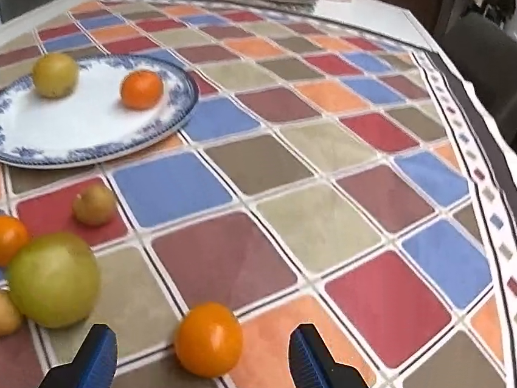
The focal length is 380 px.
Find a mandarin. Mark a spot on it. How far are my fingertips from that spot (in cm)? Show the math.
Where the fingertips would meet: at (206, 334), depth ≈ 12.9 cm
Mandarin: at (208, 339), depth ≈ 16.0 cm
Forward = object depth - fingertip depth = 16.0 - 12.9 = 3.1 cm
Right of the fingertips ≈ 0.1 cm
Down from the fingertips ≈ 1.1 cm
Distance = sqrt(forward^2 + right^2 + down^2) = sqrt(3.1^2 + 0.1^2 + 1.1^2) = 3.3 cm
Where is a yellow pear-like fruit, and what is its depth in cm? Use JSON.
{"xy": [55, 75], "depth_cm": 32.5}
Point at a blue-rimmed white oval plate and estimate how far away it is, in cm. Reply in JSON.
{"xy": [52, 152], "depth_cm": 27.6}
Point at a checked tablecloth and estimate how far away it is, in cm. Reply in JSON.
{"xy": [367, 190], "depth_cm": 27.5}
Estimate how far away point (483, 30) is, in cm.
54.8
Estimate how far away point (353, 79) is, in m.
0.42
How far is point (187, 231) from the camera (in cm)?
23.7
